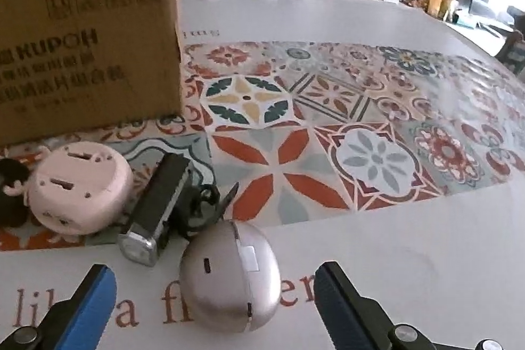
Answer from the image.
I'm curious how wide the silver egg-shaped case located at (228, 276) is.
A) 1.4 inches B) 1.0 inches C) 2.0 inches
C)
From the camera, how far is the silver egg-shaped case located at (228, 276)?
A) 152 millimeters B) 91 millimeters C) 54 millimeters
A)
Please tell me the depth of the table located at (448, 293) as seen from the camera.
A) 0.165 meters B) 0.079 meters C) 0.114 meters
A)
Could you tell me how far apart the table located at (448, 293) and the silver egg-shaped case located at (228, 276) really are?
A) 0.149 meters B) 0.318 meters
A)
